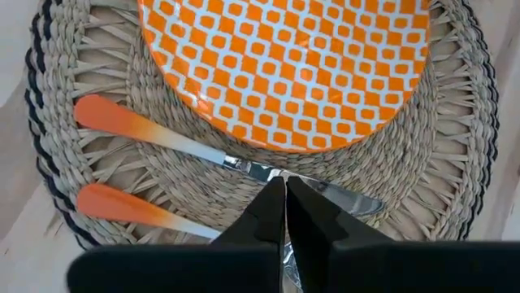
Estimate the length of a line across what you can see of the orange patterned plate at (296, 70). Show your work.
Physical size ~ 18.5 cm
Edges: (165, 76), (419, 76)
Size in pixels = 419 - 165 = 254 px
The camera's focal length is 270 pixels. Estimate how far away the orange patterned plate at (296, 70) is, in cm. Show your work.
Depth = focal length * physical size / size in pixels = 270 * 18.5 / 254 = 19.7 cm
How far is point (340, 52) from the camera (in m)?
0.202
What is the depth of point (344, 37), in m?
0.203
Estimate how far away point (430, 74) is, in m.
0.231
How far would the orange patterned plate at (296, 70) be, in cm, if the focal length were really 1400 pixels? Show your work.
Depth = focal length * physical size / size in pixels = 1400 * 18.5 / 254 = 102.0 cm
